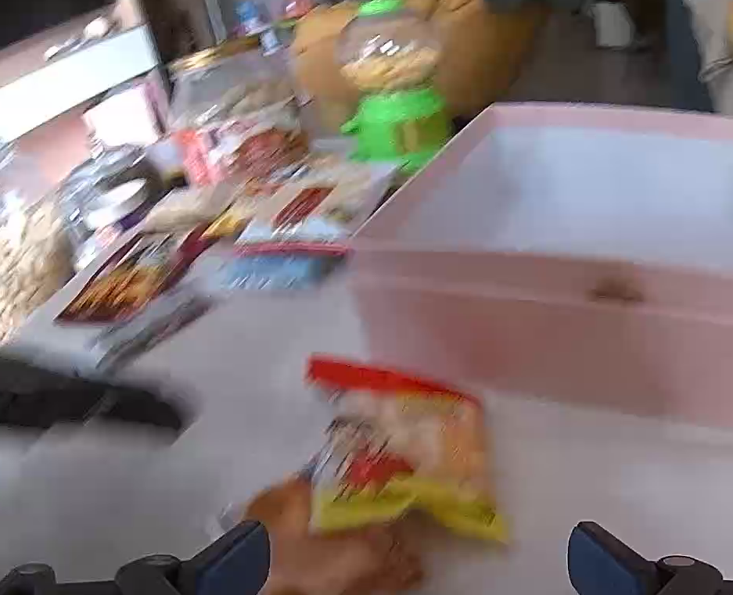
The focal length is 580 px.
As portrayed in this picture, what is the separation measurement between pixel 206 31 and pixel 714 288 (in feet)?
9.286

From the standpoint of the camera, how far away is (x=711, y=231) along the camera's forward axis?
313mm

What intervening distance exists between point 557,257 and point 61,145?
7.569 ft

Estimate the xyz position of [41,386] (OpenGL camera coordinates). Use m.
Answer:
(-0.135, -0.031, -0.213)

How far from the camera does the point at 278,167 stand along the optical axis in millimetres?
504

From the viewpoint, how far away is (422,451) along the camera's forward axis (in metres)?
0.191

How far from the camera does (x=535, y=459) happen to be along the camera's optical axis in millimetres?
205

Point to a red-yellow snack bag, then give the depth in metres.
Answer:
[409,459], 0.188 metres

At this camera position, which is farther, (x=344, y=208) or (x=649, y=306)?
(x=344, y=208)

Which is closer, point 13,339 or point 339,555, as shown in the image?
point 339,555

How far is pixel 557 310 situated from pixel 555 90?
2.692 meters

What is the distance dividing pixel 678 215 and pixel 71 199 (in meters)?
0.721

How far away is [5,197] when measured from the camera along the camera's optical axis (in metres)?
0.717

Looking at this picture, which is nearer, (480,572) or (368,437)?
(480,572)

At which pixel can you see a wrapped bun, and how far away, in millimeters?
(346, 560), 167 millimeters

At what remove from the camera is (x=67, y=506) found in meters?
0.239

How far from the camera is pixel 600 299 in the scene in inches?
7.70

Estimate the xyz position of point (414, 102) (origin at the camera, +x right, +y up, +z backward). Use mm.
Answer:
(37, 163, -465)

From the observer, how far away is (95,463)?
0.857 feet
